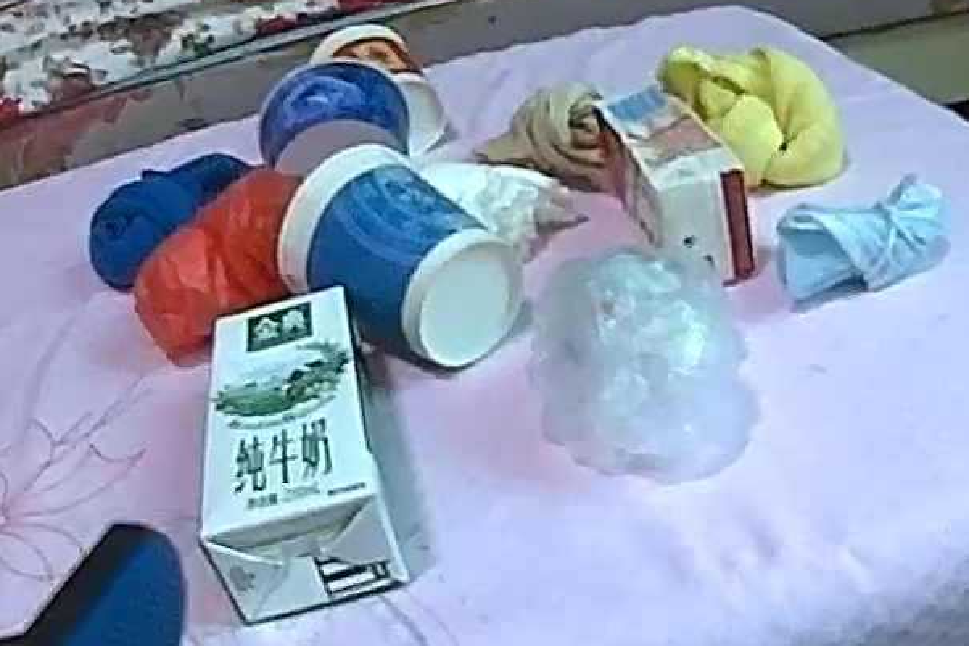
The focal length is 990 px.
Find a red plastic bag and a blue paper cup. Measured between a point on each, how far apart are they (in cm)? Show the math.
Red plastic bag: at (218, 268), depth ≈ 40.0 cm
Blue paper cup: at (433, 282), depth ≈ 35.3 cm
Gap across the image ≈ 10.2 cm
Depth gap = 40.0 − 35.3 = 4.7 cm
Distance = √(gap across the image² + depth gap²) = √(10.2² + 4.7²) = 11.2 cm
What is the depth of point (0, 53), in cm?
68.8
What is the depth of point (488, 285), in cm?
37.4
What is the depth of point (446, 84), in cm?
66.8
